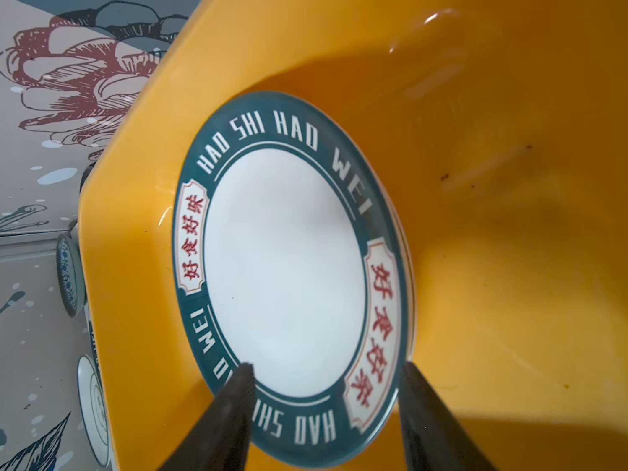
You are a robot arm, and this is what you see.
the top plate @ (282,273) side relative to gripper (left/right): Left.
the top plate @ (282,273) approach-axis distance ahead of gripper: 0.07 m.
